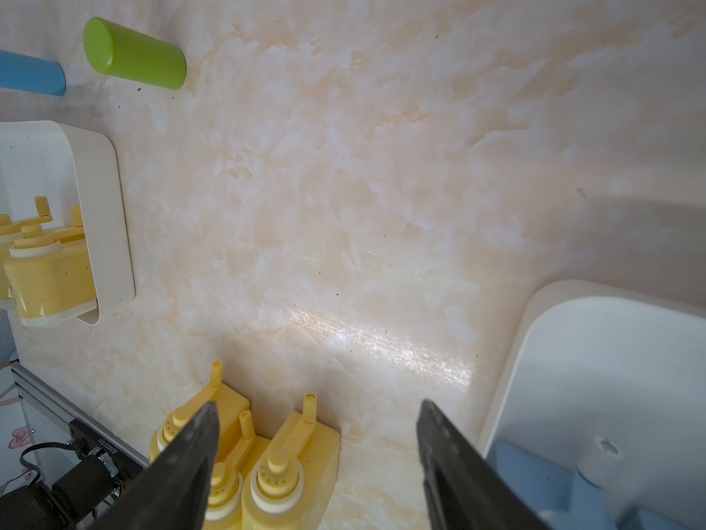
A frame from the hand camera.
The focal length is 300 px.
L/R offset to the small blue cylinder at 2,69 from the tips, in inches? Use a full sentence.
The arm's lateral step to align the jaws with the small blue cylinder at 2,69 is 11.0 inches to the left.
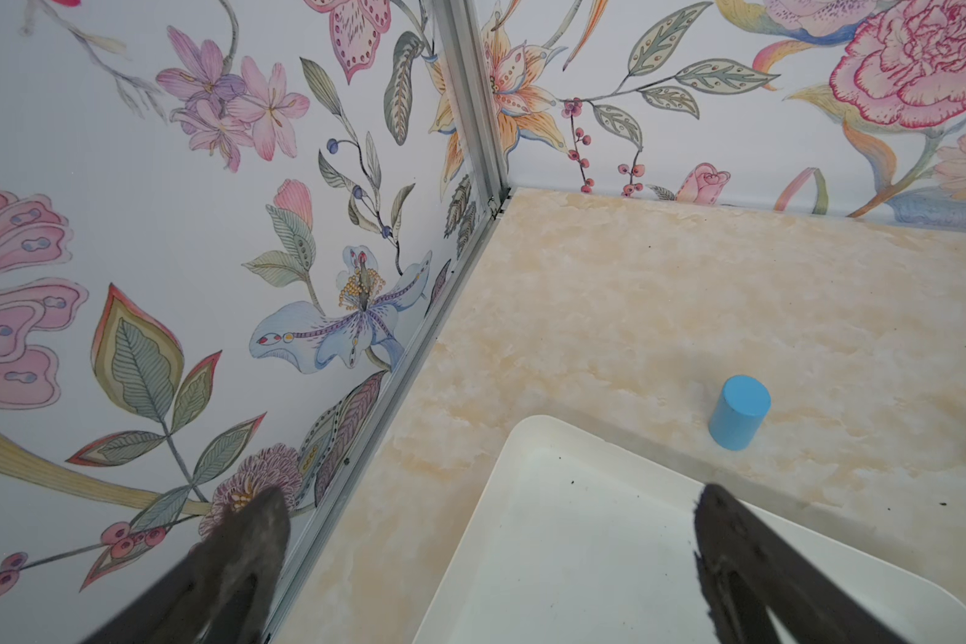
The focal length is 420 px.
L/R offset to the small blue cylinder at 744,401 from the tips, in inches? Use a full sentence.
The arm's lateral step to align the jaws with the small blue cylinder at 744,401 is 6.8 inches to the right.
